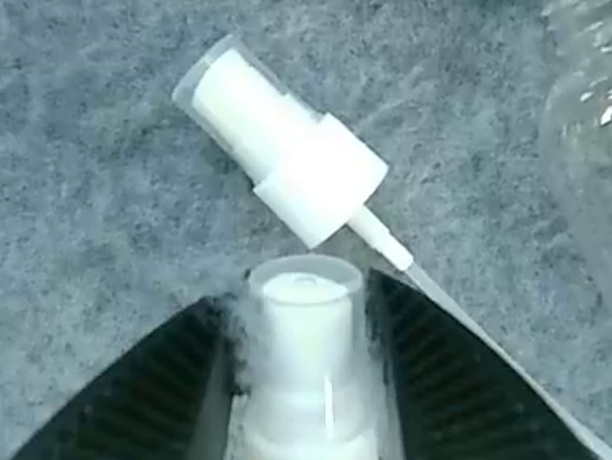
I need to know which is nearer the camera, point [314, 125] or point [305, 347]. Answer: point [305, 347]
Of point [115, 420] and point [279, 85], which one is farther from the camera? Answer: point [279, 85]
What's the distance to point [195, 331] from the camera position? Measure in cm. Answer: 12.0 centimeters
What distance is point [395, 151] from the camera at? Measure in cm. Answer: 15.4 centimeters
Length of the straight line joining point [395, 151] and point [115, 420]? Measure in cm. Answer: 8.2 centimeters
